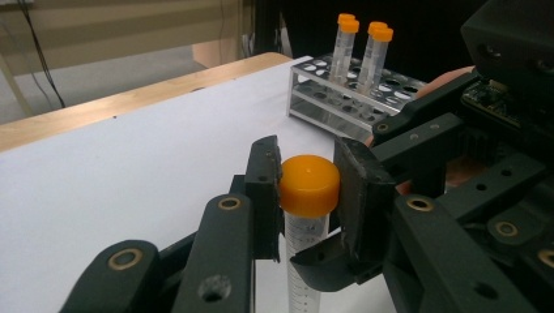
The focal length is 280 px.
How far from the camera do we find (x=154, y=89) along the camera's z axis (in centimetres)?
48.1

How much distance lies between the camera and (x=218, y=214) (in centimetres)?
6.7

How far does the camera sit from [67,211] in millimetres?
250

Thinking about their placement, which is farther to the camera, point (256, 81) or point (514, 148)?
point (256, 81)

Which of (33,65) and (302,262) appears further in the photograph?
(33,65)

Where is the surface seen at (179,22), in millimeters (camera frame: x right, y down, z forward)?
(-509, -703, 1480)

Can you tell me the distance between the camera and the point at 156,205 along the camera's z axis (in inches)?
10.38

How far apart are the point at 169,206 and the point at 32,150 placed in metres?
0.18

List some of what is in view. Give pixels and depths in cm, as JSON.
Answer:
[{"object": "cap", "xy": [310, 184], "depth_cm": 8.9}]

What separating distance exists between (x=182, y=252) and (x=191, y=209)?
202 millimetres

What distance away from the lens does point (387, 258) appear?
77mm

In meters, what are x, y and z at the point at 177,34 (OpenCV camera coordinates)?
(-0.531, -0.651, 1.505)

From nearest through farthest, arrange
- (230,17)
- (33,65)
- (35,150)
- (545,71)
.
(545,71) → (35,150) → (33,65) → (230,17)

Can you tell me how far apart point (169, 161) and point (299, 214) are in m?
0.26

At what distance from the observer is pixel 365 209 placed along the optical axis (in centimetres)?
7.6

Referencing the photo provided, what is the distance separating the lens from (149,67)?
2165 mm

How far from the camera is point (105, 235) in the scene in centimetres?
23.5

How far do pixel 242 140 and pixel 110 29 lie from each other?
1.32 m
